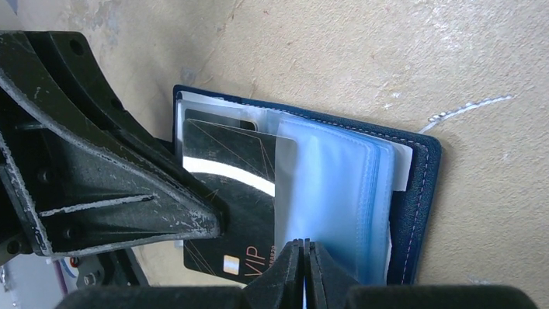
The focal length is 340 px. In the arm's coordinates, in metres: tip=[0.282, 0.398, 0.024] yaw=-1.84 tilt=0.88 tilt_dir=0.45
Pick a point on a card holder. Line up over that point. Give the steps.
Card holder: pixel (411, 200)
Where the gripper would land: (325, 244)
Error right in the image: about 0.044 m
Error up in the image: about 0.028 m
Image right, in the arm's axes = (cos(yaw), sin(yaw)) = (cos(-1.84), sin(-1.84)) = (-0.266, -0.964)
Image up, in the arm's axes = (-sin(yaw), cos(yaw)) = (0.964, -0.266)
Move = error right * image right + error up * image up = 0.044 * (-0.266, -0.964) + 0.028 * (0.964, -0.266) = (0.015, -0.050) m
Goal = tip + move = (0.282, 0.398) + (0.015, -0.050) = (0.297, 0.348) m
Length of the move = sqrt(0.015^2 + (-0.050)^2) = 0.052 m
Lined up to begin with (within 0.02 m)? 0.052 >= 0.02, so no
